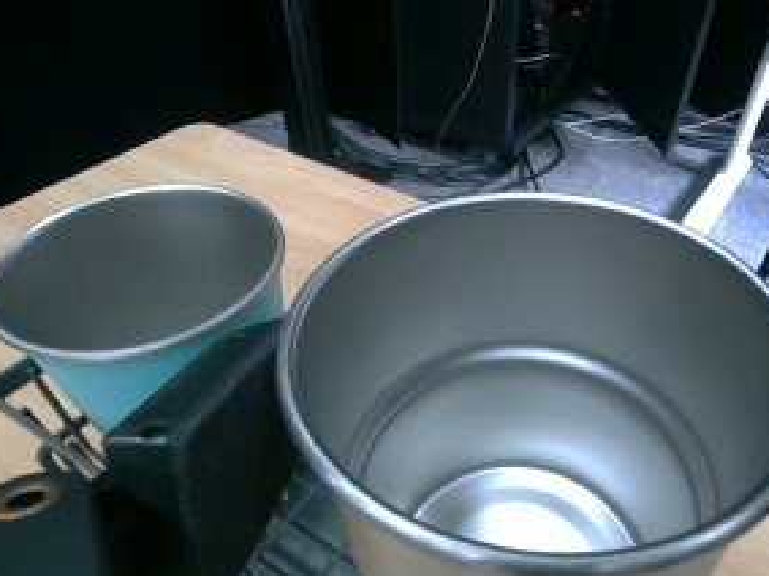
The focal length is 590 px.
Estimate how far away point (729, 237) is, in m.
1.51
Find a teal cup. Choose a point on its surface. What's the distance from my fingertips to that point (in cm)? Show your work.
Where the fingertips would meet: at (518, 360), depth ≈ 11.2 cm
Teal cup: at (134, 297), depth ≈ 22.0 cm
Ahead = object depth - fingertip depth = 22.0 - 11.2 = 10.8 cm
Right of the fingertips ≈ -13.5 cm
Down from the fingertips ≈ -1.7 cm
Total distance = sqrt(ahead^2 + right^2 + down^2) = sqrt(10.8^2 + (-13.5)^2 + (-1.7)^2) = 17.4 cm
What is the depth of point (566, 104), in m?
1.89
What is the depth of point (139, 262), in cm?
21.7
